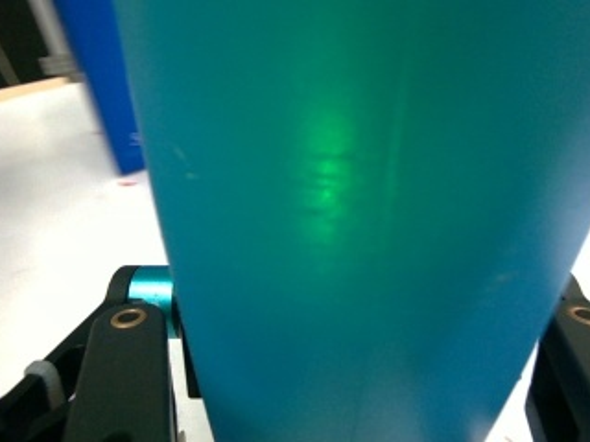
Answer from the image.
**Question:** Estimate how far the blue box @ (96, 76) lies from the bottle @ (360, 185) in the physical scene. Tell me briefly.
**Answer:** Estimated: 29.0 centimeters.

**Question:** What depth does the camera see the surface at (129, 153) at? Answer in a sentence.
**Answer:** That's 32.2 centimeters.

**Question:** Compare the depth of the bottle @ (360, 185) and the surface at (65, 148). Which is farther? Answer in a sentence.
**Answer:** The surface at (65, 148) is farther.

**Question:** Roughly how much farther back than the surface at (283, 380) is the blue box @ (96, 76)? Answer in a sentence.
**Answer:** My estimate is 21.3 centimeters.

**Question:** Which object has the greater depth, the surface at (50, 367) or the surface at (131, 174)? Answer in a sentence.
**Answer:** It would be the surface at (131, 174).

